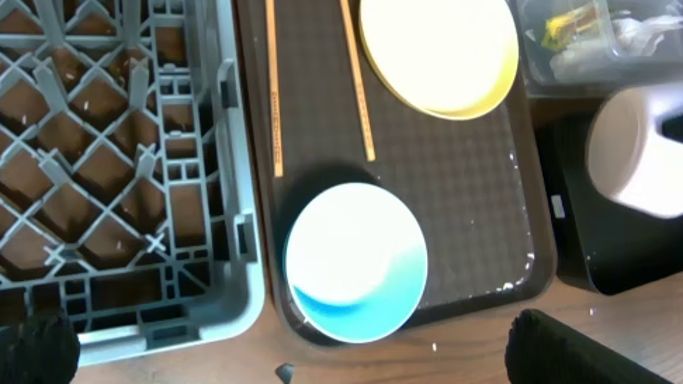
> Left or right of the claw is the light blue bowl @ [359, 322]?
A: left B: right
B
> Forward distance along the approach axis, fingertips to the brown tray @ [458, 166]?
A: 342.7 centimeters B: 73.0 centimeters C: 158.2 centimeters D: 33.7 centimeters
D
> Should the TCP slide left or right to align with the brown tray @ [458, 166]?
A: right B: left
A
> Determine the axial distance between the fingertips and the light blue bowl @ [359, 322].
A: 20.3 centimeters B: 33.1 centimeters C: 53.7 centimeters
A
